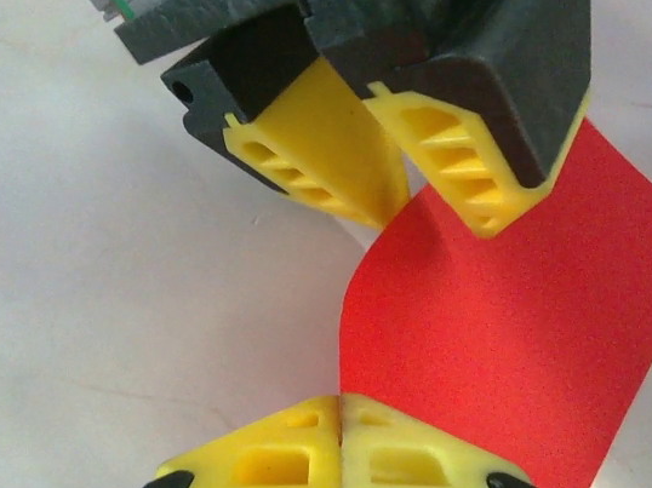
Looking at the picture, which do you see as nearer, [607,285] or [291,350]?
[291,350]

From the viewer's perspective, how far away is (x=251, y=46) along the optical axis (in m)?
0.108

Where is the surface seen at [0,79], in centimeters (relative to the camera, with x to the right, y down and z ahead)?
(-12.1, -6.1, 17.8)

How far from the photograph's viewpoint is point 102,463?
123 millimetres

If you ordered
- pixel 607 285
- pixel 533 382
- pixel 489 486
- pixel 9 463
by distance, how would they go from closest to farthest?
pixel 489 486
pixel 9 463
pixel 533 382
pixel 607 285

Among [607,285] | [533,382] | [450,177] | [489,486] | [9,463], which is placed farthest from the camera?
[607,285]

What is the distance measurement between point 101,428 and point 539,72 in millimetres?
132

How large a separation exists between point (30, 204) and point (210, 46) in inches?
3.66

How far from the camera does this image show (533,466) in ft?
0.440

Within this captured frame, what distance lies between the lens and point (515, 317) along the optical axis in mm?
152

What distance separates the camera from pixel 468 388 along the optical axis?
0.450 ft

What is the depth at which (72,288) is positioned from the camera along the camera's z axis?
14.4 cm

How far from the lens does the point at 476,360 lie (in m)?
0.142

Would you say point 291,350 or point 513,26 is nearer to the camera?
point 513,26

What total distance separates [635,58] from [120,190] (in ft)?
0.892

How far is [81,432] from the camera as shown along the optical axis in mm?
126

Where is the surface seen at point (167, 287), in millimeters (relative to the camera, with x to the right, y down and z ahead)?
(-49, 14, 149)

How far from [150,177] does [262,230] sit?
44 mm

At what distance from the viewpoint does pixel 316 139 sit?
12.4cm

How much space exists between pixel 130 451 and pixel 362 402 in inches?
2.97

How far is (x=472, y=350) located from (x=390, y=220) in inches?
1.83

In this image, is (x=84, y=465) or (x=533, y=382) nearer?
(x=84, y=465)

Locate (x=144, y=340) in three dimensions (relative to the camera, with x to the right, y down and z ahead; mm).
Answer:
(-53, 29, 140)
